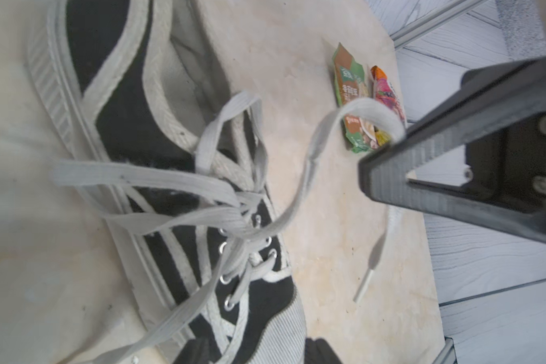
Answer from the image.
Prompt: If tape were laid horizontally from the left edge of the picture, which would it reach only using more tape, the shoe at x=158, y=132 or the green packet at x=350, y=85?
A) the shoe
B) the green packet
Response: B) the green packet

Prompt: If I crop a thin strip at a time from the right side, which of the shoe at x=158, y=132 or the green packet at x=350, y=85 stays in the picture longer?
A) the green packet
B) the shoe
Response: B) the shoe

